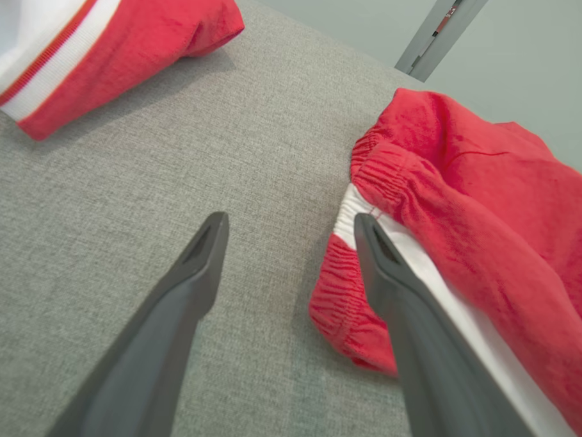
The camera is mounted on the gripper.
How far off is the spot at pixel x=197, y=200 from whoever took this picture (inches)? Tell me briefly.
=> The depth is 5.9 in.
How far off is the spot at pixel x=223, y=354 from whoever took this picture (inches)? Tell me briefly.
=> The depth is 4.8 in.
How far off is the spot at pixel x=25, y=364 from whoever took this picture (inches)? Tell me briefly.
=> The depth is 3.9 in.
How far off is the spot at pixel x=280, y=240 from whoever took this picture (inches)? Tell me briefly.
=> The depth is 6.1 in.
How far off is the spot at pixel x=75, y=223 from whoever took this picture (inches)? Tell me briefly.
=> The depth is 4.9 in.
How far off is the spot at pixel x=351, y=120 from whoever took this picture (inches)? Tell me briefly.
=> The depth is 9.4 in.
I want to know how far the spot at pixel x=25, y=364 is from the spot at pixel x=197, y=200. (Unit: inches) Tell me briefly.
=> Roughly 3.4 in in a straight line.
